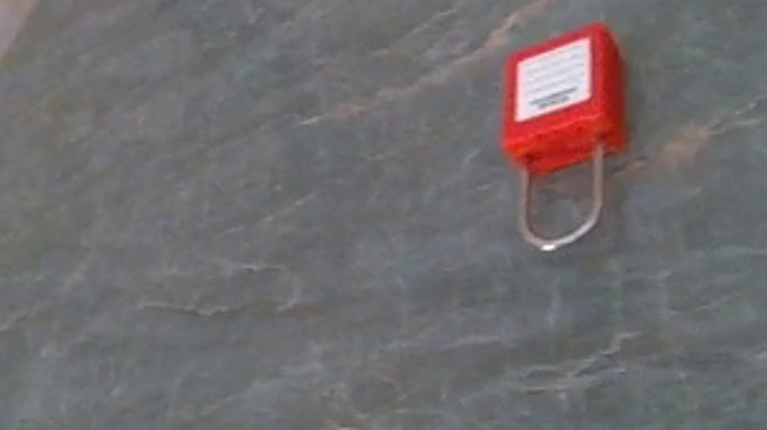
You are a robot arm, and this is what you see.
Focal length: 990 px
If air were blown at the lock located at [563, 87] from the photo's middle outward, which way would the lock be pushed, left or right?
Right.
If the lock were pushed directly away from the centre of the photo, which way would it move in the image, right or left?
Right.
